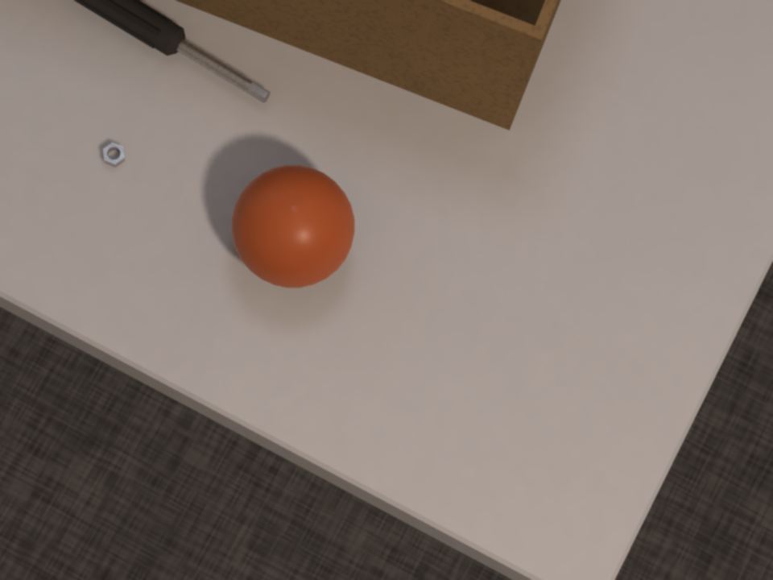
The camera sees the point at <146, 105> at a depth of 1023 millimetres.
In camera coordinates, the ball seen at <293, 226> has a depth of 954 millimetres.
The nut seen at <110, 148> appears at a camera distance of 1013 millimetres.
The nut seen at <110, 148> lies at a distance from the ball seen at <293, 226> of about 114 millimetres.
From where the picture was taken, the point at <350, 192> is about 1018 millimetres away.
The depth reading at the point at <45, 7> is 1033 millimetres.
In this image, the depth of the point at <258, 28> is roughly 1031 millimetres.
